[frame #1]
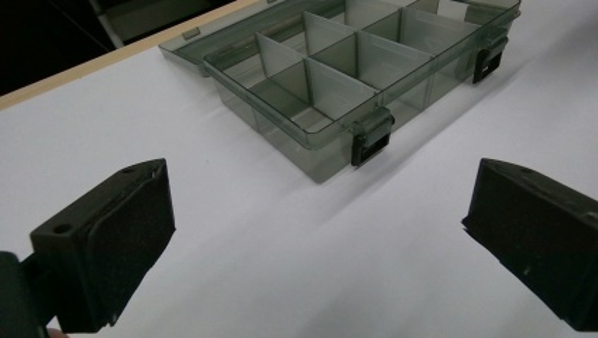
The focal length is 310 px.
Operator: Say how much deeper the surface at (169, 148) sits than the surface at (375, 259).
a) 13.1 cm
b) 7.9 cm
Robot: b
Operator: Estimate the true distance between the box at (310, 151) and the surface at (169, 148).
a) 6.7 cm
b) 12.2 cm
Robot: b
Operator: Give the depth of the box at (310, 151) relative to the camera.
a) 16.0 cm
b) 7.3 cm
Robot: a
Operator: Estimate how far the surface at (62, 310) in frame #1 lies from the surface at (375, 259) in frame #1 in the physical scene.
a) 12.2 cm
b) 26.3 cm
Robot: a
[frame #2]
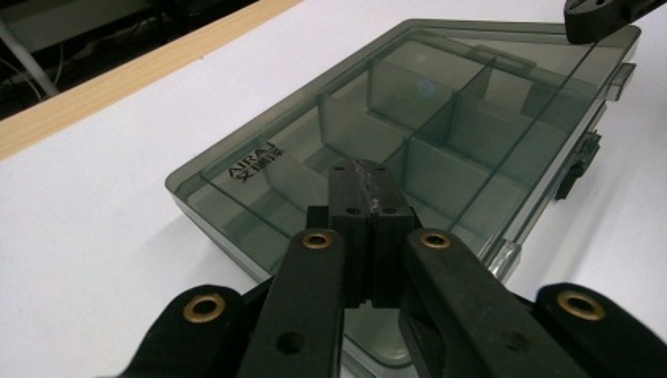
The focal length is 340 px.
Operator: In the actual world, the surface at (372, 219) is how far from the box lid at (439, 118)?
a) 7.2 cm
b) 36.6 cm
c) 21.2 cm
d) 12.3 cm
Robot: d
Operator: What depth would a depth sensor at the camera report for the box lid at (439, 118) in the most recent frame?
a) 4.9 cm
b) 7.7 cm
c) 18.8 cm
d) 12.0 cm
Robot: c
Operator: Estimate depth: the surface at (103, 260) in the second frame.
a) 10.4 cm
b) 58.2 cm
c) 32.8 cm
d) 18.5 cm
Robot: d
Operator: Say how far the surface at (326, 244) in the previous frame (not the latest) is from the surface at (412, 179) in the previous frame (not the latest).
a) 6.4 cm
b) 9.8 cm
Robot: a
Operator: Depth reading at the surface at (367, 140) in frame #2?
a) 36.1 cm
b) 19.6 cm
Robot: b
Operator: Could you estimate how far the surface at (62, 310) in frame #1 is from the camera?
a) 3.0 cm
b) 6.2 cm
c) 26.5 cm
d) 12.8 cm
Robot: b
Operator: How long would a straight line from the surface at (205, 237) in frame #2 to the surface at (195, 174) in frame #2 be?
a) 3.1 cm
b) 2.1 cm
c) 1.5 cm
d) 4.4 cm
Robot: d
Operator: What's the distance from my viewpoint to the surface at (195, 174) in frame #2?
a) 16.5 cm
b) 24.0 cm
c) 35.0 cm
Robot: a
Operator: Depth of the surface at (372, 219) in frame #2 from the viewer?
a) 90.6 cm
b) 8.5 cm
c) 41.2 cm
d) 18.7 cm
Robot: b
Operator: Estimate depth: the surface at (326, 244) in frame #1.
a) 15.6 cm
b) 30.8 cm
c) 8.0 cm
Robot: a
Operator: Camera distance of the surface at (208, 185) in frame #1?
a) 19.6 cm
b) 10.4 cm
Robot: a
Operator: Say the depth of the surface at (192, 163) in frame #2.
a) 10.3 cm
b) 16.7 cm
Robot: b
